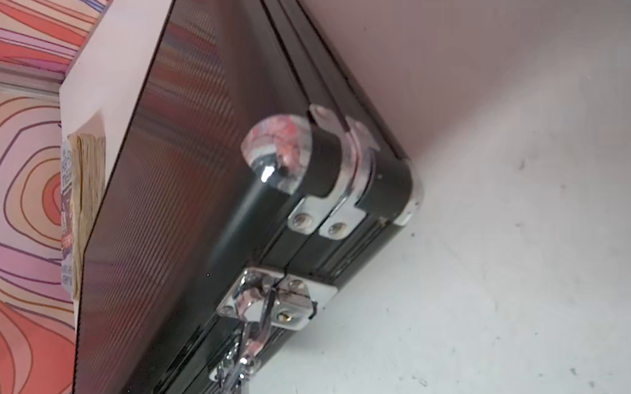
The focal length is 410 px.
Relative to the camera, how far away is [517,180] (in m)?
0.192

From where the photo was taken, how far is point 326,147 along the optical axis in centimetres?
12.7

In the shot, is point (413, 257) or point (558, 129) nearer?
point (558, 129)

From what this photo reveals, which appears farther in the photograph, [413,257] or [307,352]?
[307,352]

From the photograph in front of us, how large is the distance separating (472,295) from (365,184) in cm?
9.6

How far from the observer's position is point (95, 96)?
53.6cm

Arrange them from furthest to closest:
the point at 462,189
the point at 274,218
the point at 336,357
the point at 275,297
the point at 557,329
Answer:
the point at 336,357, the point at 462,189, the point at 557,329, the point at 275,297, the point at 274,218

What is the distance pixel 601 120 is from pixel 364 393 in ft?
0.528

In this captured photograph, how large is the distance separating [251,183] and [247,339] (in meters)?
0.072

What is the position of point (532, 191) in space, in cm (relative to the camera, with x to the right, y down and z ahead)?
(8.7, -0.1, 18.8)

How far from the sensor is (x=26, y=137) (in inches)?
25.44

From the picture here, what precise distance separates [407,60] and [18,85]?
0.696 meters

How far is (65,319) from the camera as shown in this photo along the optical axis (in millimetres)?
628

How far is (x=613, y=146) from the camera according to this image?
6.79 inches

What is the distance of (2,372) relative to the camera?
0.541 metres

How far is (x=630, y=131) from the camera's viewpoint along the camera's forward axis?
170mm

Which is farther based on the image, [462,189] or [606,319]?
[462,189]

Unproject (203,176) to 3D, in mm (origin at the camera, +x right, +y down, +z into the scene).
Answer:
(-44, -7, 155)

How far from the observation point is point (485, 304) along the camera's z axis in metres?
0.196

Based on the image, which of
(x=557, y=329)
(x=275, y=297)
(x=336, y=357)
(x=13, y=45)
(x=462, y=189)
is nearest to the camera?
(x=275, y=297)

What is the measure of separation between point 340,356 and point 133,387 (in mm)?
120

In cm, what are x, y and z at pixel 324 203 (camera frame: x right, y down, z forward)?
(0.2, 0.2, 13.2)

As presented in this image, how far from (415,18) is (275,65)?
102mm
